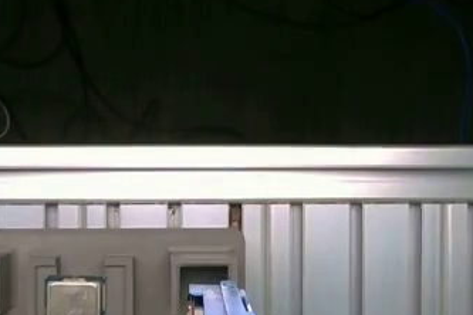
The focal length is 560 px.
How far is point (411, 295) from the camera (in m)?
0.375
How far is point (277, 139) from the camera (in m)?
1.214
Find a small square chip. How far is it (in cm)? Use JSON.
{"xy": [75, 300], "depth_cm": 34.5}
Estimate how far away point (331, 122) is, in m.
1.219
